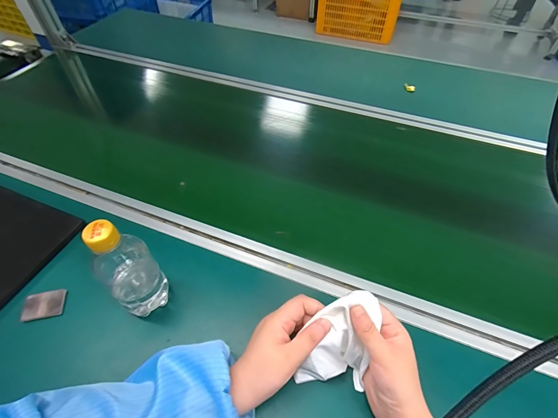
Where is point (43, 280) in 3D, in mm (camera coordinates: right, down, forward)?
(-339, 103, 445)

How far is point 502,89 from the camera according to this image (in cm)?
78.8

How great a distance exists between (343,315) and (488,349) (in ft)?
0.670

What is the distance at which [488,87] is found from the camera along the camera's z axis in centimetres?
80.8

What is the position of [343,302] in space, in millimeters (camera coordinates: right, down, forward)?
(68, 99, 326)

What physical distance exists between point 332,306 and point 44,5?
131.6 cm

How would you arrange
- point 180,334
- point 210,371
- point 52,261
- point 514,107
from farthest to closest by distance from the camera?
point 514,107
point 52,261
point 180,334
point 210,371

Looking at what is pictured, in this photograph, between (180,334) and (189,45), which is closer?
(180,334)

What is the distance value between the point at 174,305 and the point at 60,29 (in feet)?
3.610

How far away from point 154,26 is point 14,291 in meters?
1.180

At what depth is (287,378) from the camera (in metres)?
0.314

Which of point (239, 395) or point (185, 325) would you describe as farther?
point (185, 325)

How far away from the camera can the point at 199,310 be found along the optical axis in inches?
16.66

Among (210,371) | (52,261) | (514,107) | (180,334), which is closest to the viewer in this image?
(210,371)

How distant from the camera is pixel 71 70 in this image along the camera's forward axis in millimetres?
1125

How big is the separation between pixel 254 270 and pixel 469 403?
1.207ft

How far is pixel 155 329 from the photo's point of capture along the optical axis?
1.318ft

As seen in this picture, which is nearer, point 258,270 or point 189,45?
point 258,270

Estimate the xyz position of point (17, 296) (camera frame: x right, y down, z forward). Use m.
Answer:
(-0.356, 0.120, 0.422)

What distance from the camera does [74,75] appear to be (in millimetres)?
1155

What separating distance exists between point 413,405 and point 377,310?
9.0 cm

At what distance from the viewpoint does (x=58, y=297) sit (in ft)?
1.376

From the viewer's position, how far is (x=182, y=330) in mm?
404
